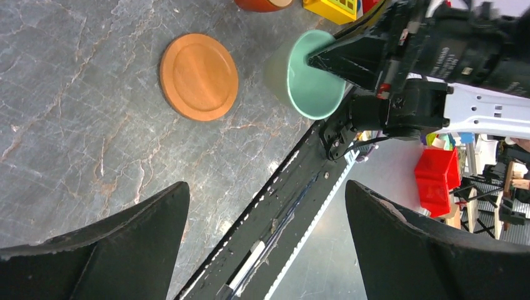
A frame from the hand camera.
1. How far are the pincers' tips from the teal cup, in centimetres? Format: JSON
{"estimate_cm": 19.2}
